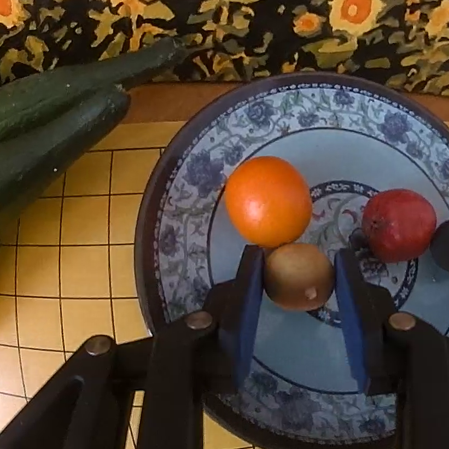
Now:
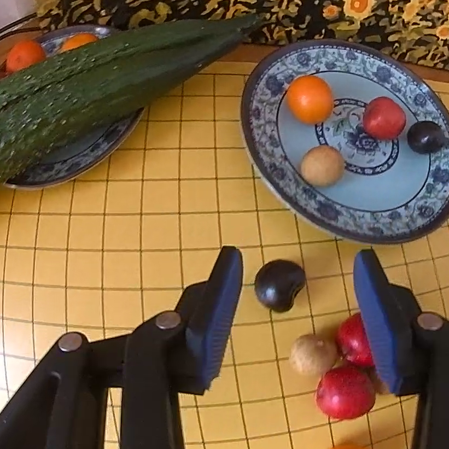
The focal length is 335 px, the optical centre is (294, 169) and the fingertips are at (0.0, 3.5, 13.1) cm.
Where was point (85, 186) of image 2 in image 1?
out of view
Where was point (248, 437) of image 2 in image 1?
out of view
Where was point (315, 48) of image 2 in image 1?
[281, 90]
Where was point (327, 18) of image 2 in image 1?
[301, 35]
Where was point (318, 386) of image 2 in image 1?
out of view
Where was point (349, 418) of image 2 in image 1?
out of view
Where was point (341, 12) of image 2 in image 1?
[325, 24]
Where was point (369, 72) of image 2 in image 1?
[373, 125]
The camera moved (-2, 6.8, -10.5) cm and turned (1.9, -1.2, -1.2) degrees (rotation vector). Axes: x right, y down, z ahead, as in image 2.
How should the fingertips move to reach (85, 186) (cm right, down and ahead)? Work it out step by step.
Match in image 1: out of view, so can't triangulate
Depth: about 18.0 cm
Right of the camera: about -13.1 cm
Down from the camera: about 1.0 cm
Offset = (right, down, depth) - fingertips = (-13.1, 1.0, 18.0) - (0.0, 3.5, 13.1) = (-13.1, -2.5, 4.9) cm
Would closing now pinch that exact spot? no
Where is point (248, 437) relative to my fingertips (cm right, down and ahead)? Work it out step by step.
Match in image 1: out of view, so can't triangulate
Depth: about 13.6 cm
Right of the camera: about -2.5 cm
Down from the camera: about 14.4 cm
Offset = (right, down, depth) - fingertips = (-2.5, 14.4, 13.6) - (0.0, 3.5, 13.1) = (-2.5, 10.9, 0.5) cm
Would closing now pinch that exact spot? no
